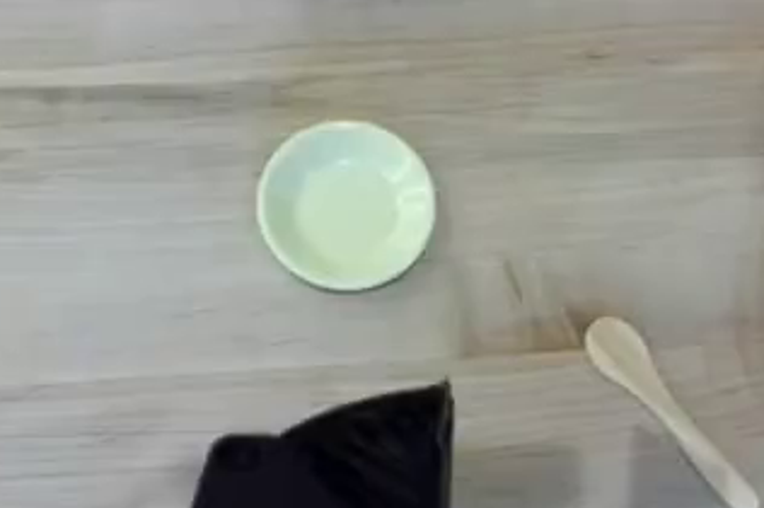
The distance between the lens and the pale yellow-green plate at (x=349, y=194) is 40.5 centimetres.
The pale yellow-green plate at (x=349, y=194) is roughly 7.8 centimetres across.
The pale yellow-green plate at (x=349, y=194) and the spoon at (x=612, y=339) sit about 13.8 centimetres from each other.
